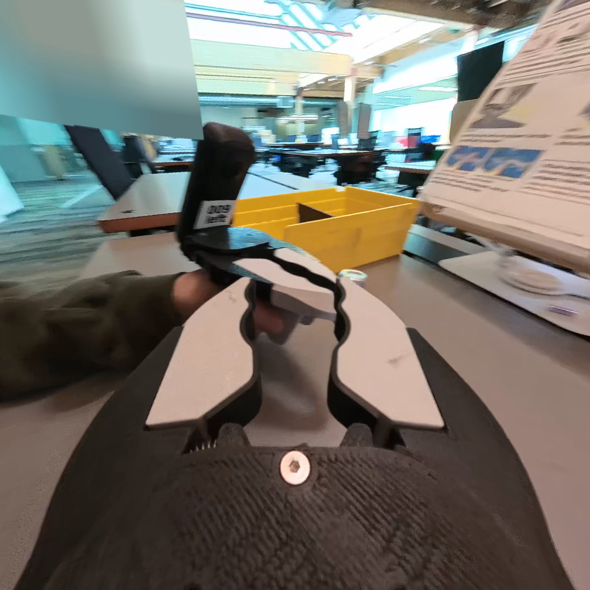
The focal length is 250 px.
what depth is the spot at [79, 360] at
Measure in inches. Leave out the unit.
9.0

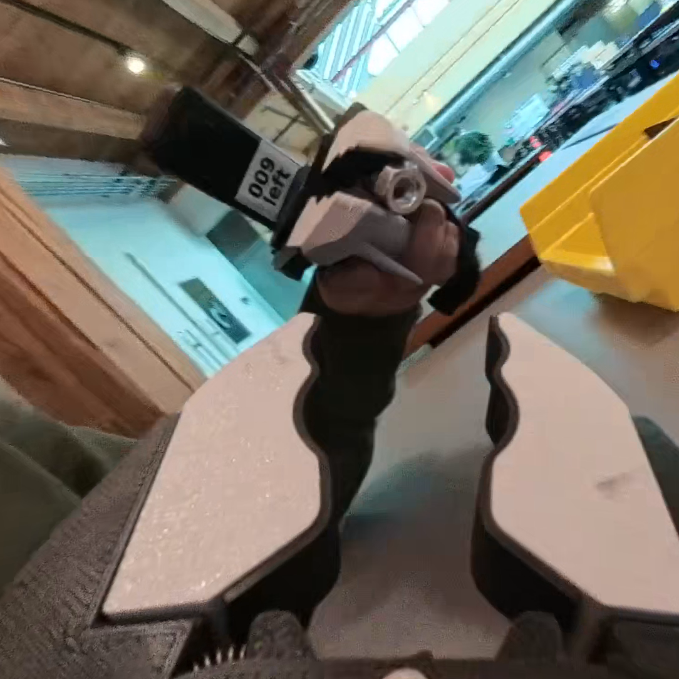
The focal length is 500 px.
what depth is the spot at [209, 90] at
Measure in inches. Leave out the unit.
206.4

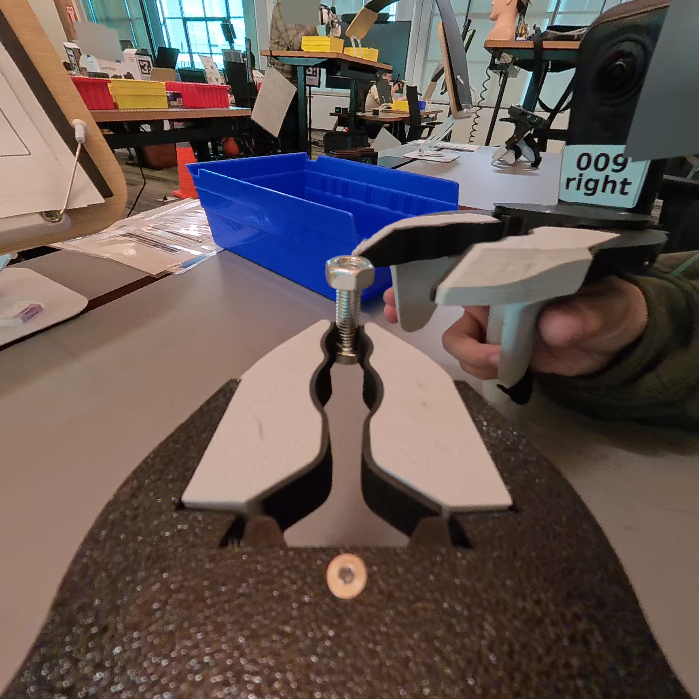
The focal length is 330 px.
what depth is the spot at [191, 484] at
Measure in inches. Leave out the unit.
2.6

